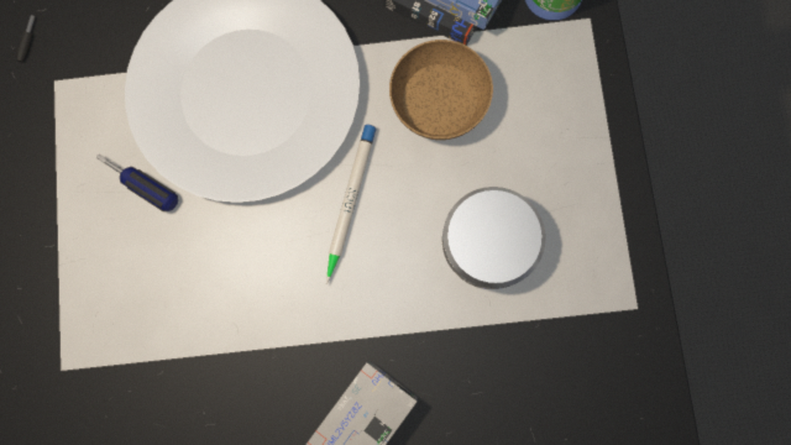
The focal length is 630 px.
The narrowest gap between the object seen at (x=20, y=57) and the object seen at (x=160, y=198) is 0.124 meters.
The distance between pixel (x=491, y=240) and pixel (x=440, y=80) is 0.159 meters.
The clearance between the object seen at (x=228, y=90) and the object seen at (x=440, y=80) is 0.029 meters.
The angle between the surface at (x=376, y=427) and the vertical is 90°.
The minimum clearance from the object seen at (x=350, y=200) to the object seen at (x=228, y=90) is 0.014 meters.
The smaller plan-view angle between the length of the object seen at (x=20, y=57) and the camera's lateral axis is 79°.
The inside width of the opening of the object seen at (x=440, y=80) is 0.087 meters.
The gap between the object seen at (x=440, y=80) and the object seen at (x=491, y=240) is 0.049 meters.
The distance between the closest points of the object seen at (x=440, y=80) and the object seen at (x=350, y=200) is 0.024 meters.
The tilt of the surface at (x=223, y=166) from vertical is 70°.
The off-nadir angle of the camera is 9°.
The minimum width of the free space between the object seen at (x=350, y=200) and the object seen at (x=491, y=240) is 0.081 meters.
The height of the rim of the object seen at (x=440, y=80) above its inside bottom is 0.027 meters.
